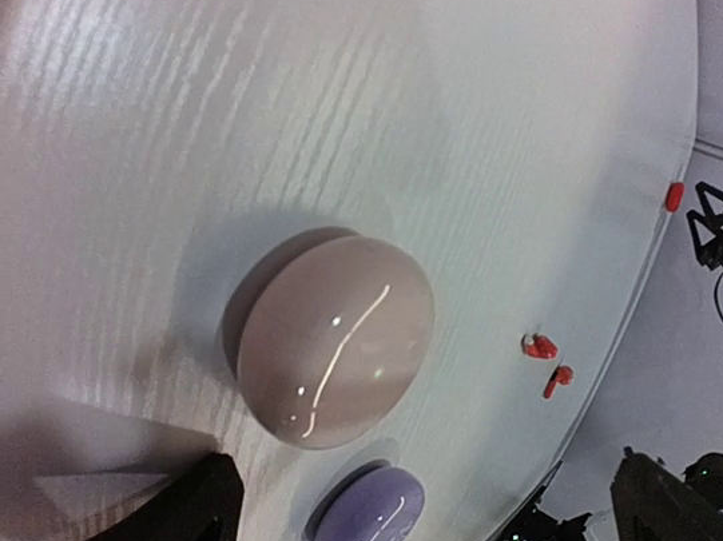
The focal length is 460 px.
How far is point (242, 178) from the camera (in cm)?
7.6
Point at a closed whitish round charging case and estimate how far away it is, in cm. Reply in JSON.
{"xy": [334, 338], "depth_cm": 8.1}
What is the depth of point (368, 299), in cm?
8.5
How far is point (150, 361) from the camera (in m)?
0.072
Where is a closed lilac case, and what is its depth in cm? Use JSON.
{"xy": [368, 525], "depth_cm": 13.4}
